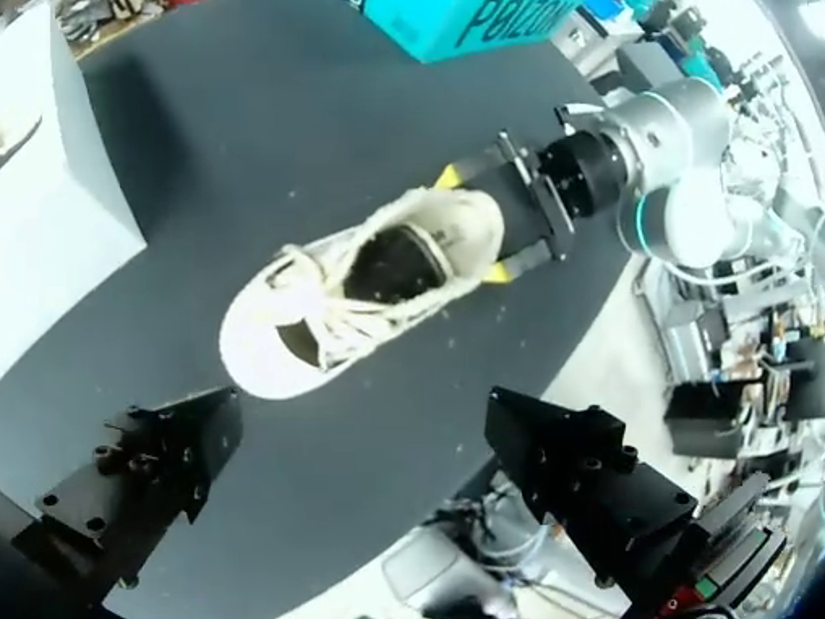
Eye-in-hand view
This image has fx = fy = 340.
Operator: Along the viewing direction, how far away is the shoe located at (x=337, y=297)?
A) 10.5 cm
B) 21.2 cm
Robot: B
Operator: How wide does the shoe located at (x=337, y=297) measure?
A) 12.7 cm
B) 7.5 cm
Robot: B
